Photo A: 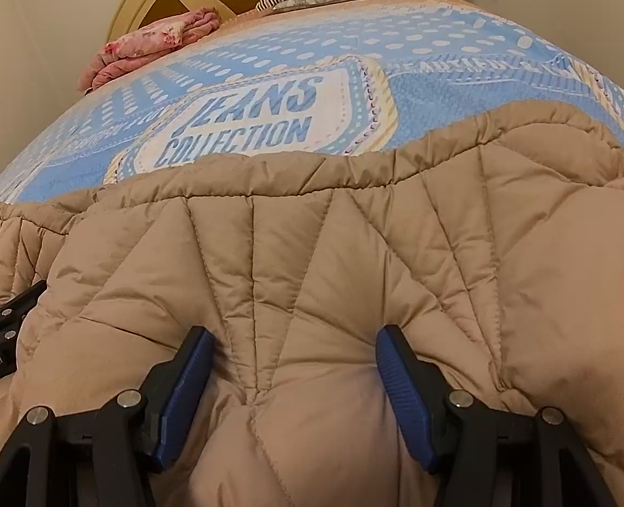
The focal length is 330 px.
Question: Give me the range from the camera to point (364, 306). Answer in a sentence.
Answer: In camera coordinates, point (364, 306) has a depth of 0.117 m.

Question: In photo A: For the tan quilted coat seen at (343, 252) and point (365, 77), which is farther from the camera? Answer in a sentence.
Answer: Of the tan quilted coat seen at (343, 252) and point (365, 77), the one sitting further away is point (365, 77).

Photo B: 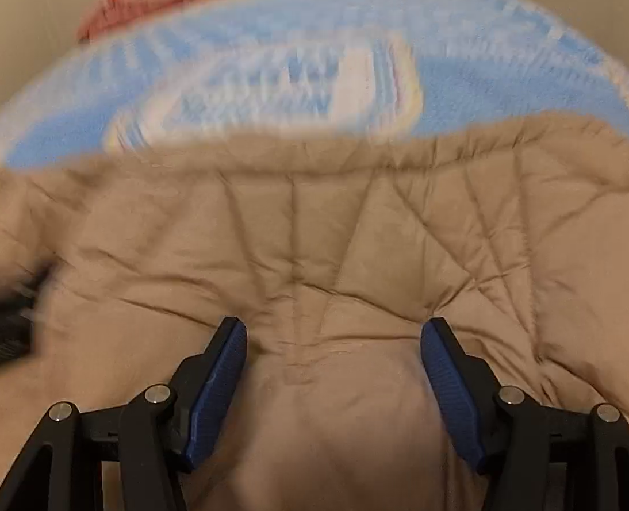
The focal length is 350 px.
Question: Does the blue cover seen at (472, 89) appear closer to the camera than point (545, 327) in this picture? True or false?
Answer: false

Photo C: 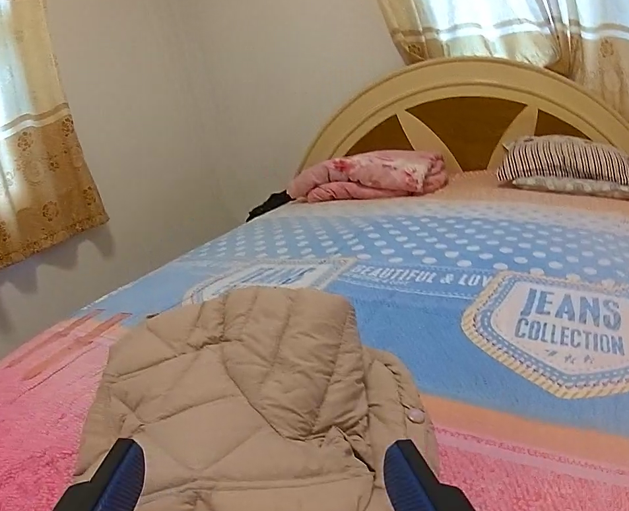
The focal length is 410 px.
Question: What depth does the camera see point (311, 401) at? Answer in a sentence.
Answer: The depth of point (311, 401) is 0.269 m.

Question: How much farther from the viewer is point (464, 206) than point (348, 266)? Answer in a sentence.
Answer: The additional distance from the camera to point (464, 206), beyond point (348, 266), is 0.369 m.

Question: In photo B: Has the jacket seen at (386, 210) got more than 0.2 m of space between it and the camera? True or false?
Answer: false

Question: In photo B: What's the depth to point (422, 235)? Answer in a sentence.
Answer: Point (422, 235) appears at a camera distance of 0.135 m.

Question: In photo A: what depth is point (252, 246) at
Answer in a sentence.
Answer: From the lens, point (252, 246) is about 0.130 m away.

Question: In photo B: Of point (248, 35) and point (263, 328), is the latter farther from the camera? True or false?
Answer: false

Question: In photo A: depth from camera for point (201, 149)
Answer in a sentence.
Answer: From the lens, point (201, 149) is about 0.316 m away.

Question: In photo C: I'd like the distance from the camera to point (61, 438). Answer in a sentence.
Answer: The distance from the camera to point (61, 438) comes out to 0.405 m.

